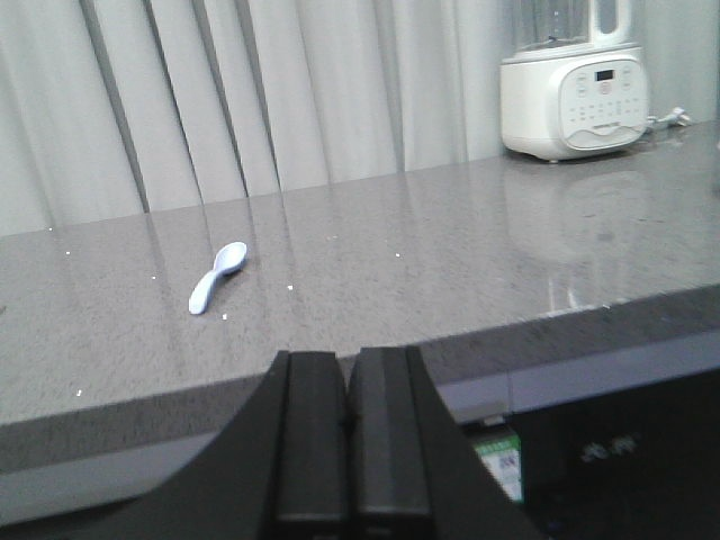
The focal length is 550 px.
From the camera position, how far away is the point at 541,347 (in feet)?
1.460

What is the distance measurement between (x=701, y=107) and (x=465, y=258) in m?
0.821

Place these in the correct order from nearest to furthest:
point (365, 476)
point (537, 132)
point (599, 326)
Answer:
point (365, 476), point (599, 326), point (537, 132)

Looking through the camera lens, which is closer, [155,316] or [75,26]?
[155,316]

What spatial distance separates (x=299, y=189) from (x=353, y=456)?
37.85 inches

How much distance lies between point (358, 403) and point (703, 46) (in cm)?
125.1

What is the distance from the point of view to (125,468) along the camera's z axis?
1.408 feet

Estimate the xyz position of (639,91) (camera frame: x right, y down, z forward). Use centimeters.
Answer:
(45.4, -24.2, 87.3)

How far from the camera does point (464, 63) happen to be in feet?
3.349

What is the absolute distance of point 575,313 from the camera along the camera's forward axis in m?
0.439

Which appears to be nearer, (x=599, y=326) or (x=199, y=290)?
(x=599, y=326)

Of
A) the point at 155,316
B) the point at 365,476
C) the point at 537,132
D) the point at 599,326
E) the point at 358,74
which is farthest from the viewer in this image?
the point at 358,74

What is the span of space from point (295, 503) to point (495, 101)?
41.04 inches

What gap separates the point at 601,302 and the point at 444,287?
0.133 meters

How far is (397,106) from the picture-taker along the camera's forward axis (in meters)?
1.036

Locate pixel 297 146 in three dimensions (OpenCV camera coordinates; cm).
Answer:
(-9.2, -18.3, 101.6)

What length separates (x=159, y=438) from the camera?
42.1cm

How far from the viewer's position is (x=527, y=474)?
19.25 inches

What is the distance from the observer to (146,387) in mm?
418

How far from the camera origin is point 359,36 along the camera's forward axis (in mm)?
974

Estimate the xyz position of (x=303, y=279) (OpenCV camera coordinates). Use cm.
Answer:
(-4.7, 3.5, 58.5)

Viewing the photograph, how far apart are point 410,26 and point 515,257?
0.577m

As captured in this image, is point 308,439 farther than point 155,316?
No
